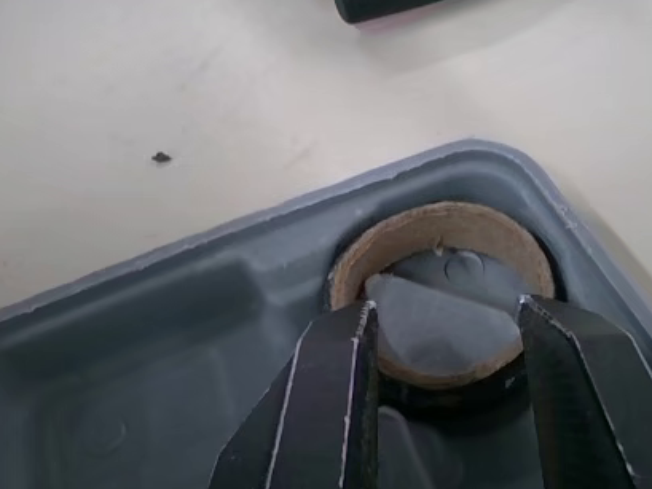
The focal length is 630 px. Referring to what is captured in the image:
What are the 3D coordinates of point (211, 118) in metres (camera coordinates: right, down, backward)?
(-0.031, -0.034, -0.177)

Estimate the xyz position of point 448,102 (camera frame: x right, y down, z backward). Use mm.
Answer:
(32, -37, -163)

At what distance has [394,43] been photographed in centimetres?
18.3

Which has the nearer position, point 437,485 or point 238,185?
point 437,485

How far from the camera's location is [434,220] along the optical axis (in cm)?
12.0

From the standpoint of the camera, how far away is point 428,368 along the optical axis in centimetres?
10.5

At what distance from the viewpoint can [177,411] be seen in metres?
0.112

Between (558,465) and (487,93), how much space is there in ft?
0.360

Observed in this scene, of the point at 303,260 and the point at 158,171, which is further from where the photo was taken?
the point at 158,171

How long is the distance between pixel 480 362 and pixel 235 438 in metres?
0.052

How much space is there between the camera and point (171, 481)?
103mm

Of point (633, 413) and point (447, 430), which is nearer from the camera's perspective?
point (633, 413)

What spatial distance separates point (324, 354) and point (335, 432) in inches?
0.57

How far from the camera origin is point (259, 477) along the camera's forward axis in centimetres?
6.0

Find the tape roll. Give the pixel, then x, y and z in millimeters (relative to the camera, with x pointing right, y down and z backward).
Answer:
(443, 223), at (23, -4, -120)

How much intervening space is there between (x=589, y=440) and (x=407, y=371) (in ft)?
0.140

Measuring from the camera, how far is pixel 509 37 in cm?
17.6

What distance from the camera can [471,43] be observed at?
0.177 meters
